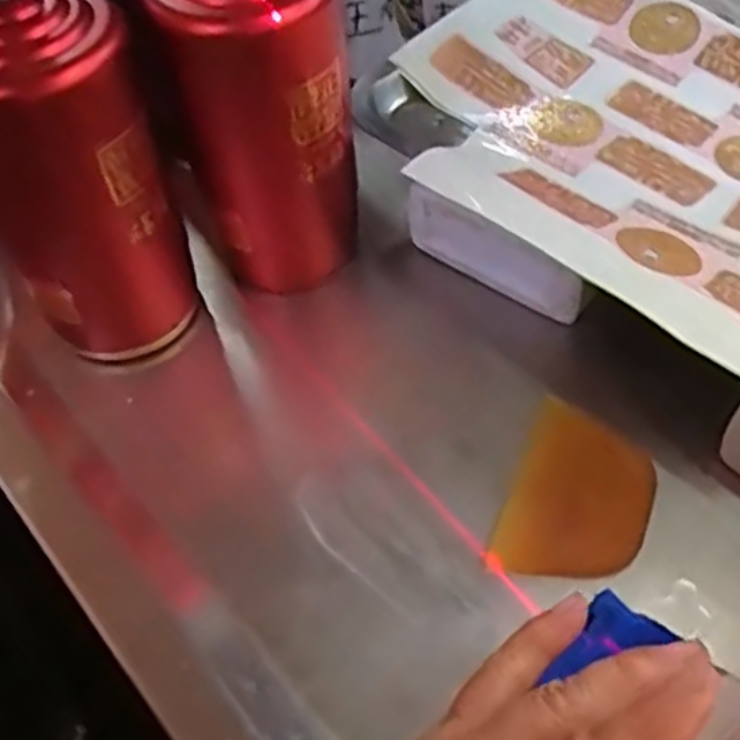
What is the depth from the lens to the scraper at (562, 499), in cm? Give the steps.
Edge pixels: (579, 408), (515, 575)
Physical span across the line of sight ~ 7.8 cm
Span in pixels = sqrt((579 - 515)**2 + (575 - 408)**2) = 179 px
Focal length ~ 860 px
Distance from the camera = focal length * physical span / span in pixels = 860 * 7.8 / 179 = 37.5 cm
